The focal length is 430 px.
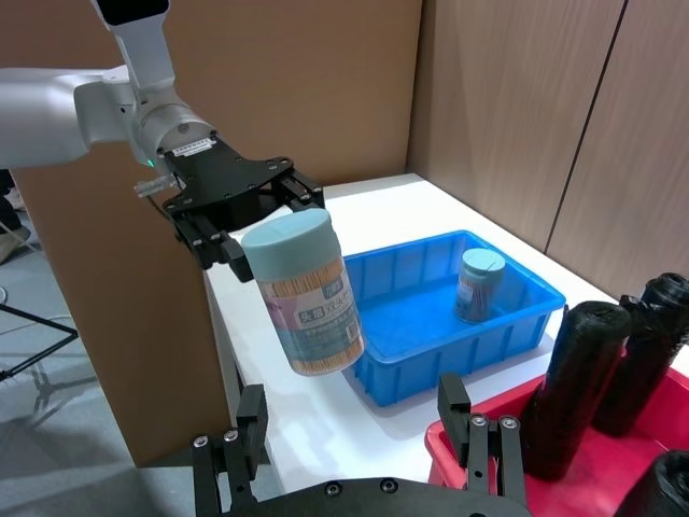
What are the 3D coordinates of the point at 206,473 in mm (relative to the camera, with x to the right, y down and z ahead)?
(-42, 66, 129)

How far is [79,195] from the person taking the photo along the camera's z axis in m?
0.658

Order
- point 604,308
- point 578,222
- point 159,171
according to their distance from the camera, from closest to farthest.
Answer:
point 604,308, point 159,171, point 578,222

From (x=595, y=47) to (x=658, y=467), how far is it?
522mm

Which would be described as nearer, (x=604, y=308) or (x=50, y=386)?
(x=604, y=308)

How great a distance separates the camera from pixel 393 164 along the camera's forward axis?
93.9 centimetres

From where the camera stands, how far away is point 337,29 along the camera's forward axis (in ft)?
2.421

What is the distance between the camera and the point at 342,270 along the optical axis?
0.735 feet

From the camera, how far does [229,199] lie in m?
0.258

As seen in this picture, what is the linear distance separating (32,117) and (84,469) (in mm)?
1016

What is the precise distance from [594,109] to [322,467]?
544mm

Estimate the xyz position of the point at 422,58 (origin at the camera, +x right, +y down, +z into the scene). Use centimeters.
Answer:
(15.7, -39.5, 82.9)

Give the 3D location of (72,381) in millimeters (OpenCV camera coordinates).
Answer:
(-808, 367, 1257)

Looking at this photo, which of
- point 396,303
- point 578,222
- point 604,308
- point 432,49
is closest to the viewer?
point 604,308

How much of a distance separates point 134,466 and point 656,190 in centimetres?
119.7

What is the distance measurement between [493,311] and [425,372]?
16.8 cm

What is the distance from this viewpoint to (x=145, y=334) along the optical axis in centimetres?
83.9

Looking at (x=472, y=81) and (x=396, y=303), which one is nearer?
(x=396, y=303)

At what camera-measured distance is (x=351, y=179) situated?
0.912m

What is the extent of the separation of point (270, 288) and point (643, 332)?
307 millimetres

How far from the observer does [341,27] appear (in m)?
0.741

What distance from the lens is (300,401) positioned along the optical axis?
0.422 m

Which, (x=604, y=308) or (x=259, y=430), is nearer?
(x=259, y=430)
